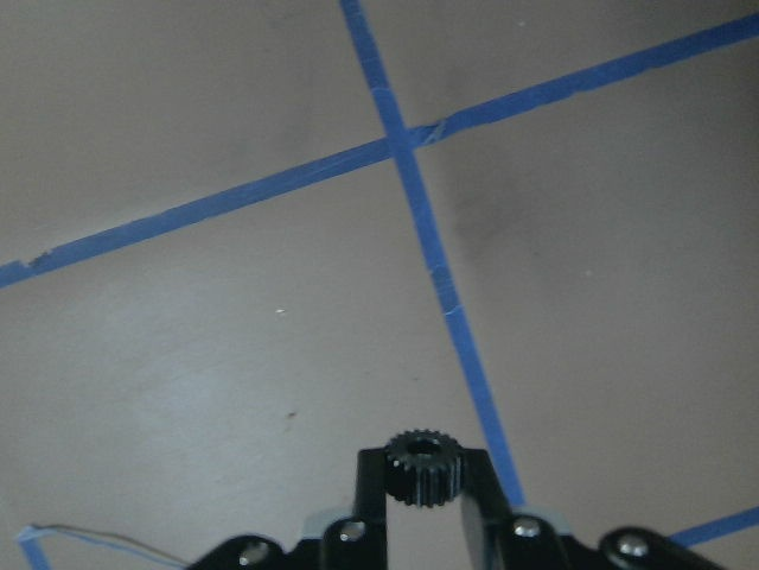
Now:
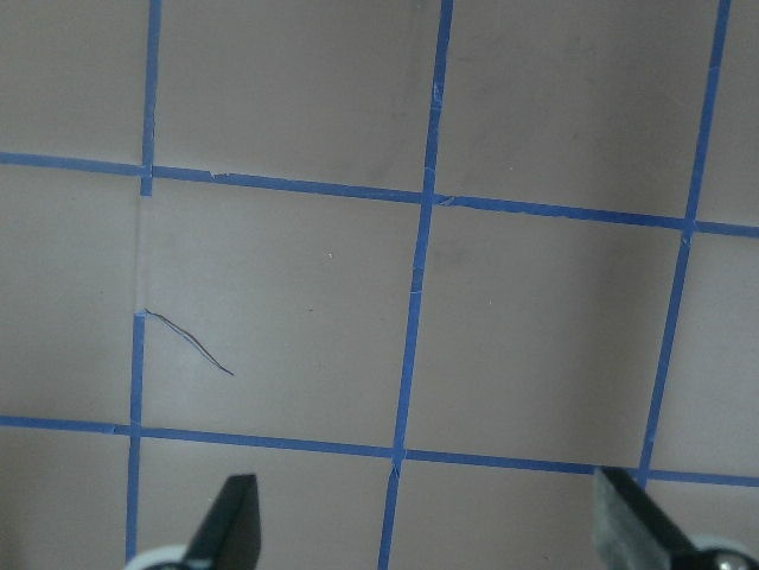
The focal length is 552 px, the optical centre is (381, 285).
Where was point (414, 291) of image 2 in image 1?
[448, 309]
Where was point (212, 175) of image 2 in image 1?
[26, 264]
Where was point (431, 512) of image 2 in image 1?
out of view
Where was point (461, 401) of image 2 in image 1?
[607, 455]
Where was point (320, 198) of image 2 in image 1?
[220, 225]
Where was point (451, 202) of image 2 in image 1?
[443, 130]
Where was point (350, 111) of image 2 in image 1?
[200, 51]
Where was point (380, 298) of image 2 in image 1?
[395, 346]
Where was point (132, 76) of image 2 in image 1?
out of view
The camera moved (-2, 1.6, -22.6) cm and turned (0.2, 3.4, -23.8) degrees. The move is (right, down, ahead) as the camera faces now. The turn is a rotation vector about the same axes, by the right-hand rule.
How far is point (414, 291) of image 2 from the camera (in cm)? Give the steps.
In image 1: (448, 309)
Lens distortion: small
Without the rotation = (448, 309) rotated by (-0.2, -3.4, 23.8) degrees = (400, 329)
Parallax in y = 329 - 291 = 38 px
Pixels from centre = 329 - 285 = 44 px
Depth = (focal length * move down - pixels from centre * move ahead) / parallax = (552 * 1.6 - 44 * (-22.6)) / 38 = (883.2 - (-994.4)) / 38 = 1877.6 / 38 = 49.4 cm
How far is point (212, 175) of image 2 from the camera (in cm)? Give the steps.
In image 1: (26, 264)
Lens distortion: small
Without the rotation = (26, 264) rotated by (-0.2, -3.4, 23.8) degrees = (19, 111)
Parallax in x = 19 - 212 = -193 px
Pixels from centre = 19 - 381 = -362 px
Depth = (focal length * move right - pixels from centre * move ahead) / parallax = (552 * (-2) - (-362) * (-22.6)) / (-193) = (-1104 - 8181.2) / (-193) = -9285.2 / (-193) = 48.1 cm
